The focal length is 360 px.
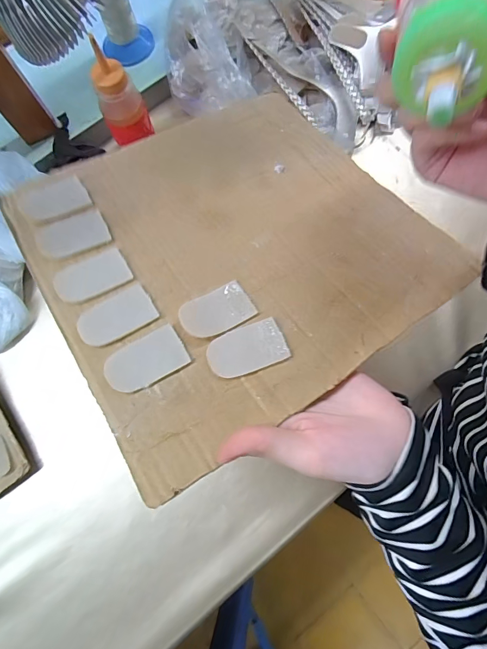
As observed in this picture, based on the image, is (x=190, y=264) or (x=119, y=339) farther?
(x=190, y=264)

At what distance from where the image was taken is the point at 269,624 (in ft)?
2.95

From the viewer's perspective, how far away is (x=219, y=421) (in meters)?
0.22

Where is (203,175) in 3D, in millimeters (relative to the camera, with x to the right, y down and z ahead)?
(-34, -126, 304)

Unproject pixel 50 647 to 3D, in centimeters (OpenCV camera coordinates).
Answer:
(-17.9, 30.0, 33.5)

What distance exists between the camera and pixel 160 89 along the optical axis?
0.48 metres

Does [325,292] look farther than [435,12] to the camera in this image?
Yes

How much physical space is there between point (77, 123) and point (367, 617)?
4.119 feet

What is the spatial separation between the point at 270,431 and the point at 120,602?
11.53 inches

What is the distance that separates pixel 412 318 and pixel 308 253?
0.09 metres

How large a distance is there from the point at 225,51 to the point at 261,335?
1.163 feet

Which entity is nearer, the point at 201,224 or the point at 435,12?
the point at 435,12

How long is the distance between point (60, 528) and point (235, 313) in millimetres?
317

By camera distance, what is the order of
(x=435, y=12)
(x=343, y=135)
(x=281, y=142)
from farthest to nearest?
(x=343, y=135)
(x=281, y=142)
(x=435, y=12)

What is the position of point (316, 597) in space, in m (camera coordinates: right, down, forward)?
(0.193, 0.724, 0.957)

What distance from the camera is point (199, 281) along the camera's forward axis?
270 mm

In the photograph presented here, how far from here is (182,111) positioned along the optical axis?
46.4cm

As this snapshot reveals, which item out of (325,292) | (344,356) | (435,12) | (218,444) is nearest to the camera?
(435,12)

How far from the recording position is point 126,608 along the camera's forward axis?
13.89 inches

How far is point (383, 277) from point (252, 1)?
0.43 meters

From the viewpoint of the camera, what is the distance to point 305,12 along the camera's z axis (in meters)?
0.45

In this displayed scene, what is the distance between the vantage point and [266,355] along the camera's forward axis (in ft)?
0.79

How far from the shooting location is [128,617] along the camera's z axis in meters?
0.35
